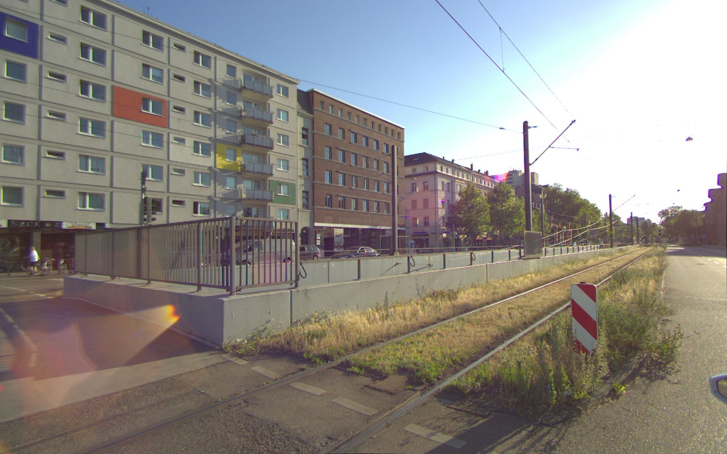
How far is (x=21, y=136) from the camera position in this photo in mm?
26064

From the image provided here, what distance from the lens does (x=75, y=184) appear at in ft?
93.0

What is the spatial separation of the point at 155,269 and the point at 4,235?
3306cm

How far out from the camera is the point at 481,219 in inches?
2580

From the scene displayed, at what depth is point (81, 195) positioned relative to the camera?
28.9 m

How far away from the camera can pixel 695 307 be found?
8483 mm

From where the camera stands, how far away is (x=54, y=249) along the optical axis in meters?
30.1

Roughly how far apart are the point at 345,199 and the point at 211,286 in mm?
46245

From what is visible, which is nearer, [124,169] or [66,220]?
[66,220]

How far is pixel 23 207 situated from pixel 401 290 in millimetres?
30152

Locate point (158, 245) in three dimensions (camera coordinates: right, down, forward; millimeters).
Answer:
(-4026, 301, 7238)

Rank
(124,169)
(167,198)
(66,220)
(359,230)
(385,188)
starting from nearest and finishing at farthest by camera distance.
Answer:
(66,220)
(124,169)
(167,198)
(359,230)
(385,188)

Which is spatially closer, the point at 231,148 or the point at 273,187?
the point at 231,148

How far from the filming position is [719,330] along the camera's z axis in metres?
6.24

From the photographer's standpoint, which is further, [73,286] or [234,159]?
[234,159]

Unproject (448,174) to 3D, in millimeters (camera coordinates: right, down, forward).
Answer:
(16959, -10857, 76810)

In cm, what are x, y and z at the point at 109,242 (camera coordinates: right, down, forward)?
(-607, 29, 880)

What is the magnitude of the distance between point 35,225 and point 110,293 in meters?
25.8

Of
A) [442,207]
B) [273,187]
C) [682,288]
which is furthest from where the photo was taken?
[442,207]

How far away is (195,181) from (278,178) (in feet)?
31.6

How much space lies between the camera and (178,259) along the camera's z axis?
6719 millimetres

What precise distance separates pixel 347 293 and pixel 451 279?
4750 mm

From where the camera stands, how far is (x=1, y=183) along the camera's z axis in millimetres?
25275
